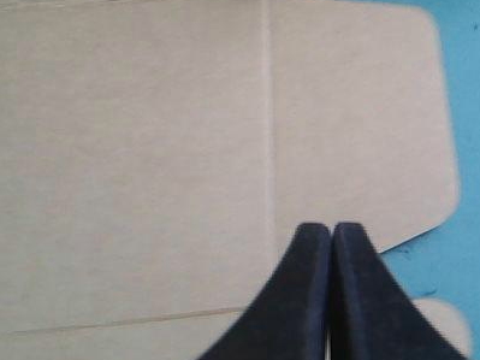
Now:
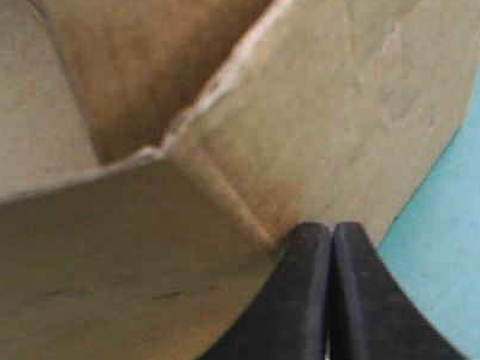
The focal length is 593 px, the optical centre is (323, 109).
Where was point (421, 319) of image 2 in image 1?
on the gripper
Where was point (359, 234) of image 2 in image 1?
on the gripper
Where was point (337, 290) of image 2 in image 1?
on the gripper
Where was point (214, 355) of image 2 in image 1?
on the gripper
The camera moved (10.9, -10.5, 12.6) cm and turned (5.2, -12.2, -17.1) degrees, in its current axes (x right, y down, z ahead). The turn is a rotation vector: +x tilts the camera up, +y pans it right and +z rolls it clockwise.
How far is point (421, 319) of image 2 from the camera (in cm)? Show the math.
In image 1: it moves with the camera, so can't triangulate
Depth ≈ 8.4 cm
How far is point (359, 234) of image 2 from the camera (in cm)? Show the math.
In image 1: it moves with the camera, so can't triangulate
Depth ≈ 11.2 cm
